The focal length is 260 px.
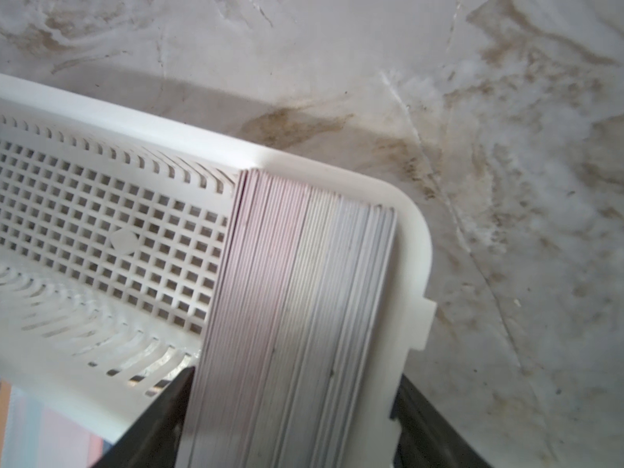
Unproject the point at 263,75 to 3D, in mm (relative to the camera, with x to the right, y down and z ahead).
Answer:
(-26, -77, 134)

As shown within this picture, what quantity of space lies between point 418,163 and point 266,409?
109mm

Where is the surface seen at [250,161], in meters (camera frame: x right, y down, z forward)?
(-0.021, -0.023, 0.088)

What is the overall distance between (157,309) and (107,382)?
0.115ft

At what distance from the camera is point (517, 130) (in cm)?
12.1

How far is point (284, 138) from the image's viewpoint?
131mm

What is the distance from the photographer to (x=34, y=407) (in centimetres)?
12.4

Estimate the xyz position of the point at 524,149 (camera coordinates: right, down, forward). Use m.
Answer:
(0.090, -0.034, 0.120)

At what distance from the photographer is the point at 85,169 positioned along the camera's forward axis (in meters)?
0.137

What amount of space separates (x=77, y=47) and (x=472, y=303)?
25.2cm

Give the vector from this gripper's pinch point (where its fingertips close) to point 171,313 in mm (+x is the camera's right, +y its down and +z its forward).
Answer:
(-63, -13, 31)

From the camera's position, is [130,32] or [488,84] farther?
[130,32]

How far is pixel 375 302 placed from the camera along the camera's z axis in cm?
6.7

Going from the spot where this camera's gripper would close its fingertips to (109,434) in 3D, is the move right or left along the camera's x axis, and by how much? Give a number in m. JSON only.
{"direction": "left", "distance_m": 0.062}

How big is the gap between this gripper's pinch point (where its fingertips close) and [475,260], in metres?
0.089

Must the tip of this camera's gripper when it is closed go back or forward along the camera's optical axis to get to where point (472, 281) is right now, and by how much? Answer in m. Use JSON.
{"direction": "forward", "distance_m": 0.021}

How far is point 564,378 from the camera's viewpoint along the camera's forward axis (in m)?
0.113

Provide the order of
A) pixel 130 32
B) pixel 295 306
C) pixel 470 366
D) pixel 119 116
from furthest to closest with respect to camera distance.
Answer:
pixel 130 32, pixel 470 366, pixel 119 116, pixel 295 306

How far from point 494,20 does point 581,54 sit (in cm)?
3.7

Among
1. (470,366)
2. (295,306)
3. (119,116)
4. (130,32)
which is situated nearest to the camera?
(295,306)

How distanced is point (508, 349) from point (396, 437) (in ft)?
0.227

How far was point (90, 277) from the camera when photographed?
13.5 cm

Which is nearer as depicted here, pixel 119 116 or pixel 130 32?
pixel 119 116

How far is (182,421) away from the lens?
0.080m

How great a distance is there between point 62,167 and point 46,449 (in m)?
0.139

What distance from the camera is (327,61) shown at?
5.18 inches

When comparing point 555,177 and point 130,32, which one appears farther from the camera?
point 130,32
